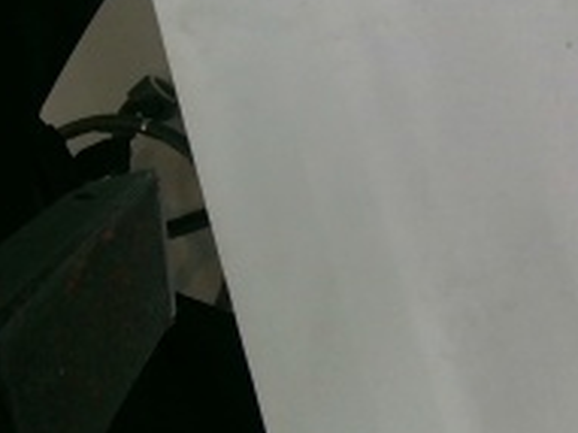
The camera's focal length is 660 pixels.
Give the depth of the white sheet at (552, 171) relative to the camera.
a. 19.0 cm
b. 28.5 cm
a.
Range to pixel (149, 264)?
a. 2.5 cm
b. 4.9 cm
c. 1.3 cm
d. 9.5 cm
d.
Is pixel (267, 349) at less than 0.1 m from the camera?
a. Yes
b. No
b.
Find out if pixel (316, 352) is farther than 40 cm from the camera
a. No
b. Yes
a.
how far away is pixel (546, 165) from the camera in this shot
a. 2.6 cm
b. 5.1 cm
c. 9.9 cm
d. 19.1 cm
d.
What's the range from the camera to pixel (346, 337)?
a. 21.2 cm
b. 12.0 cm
a.
